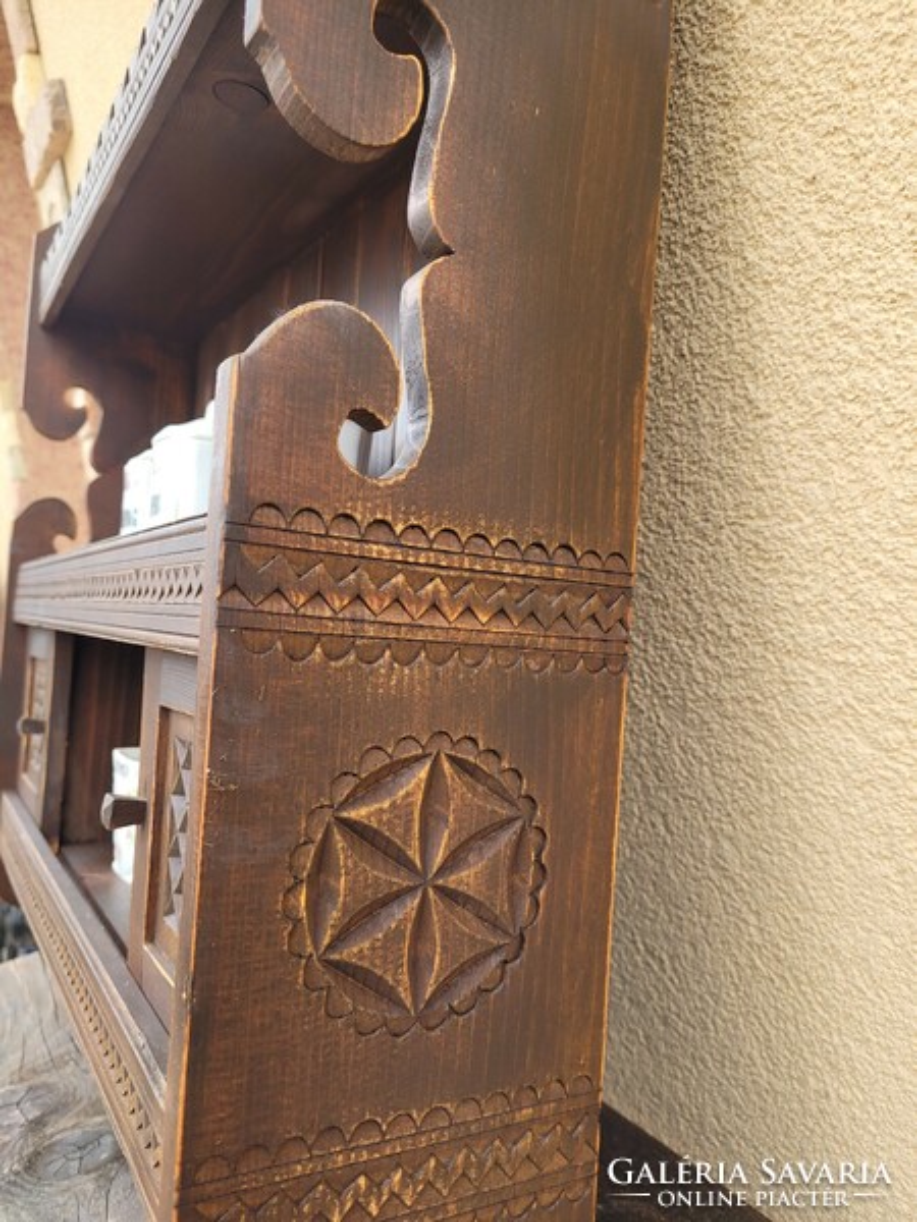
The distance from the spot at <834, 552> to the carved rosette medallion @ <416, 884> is 249 mm.
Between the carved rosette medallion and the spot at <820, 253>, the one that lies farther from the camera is the spot at <820, 253>.
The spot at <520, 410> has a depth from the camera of 561 mm.
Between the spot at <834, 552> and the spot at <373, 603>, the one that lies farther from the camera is the spot at <834, 552>.
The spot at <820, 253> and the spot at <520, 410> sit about 181 mm from each other.
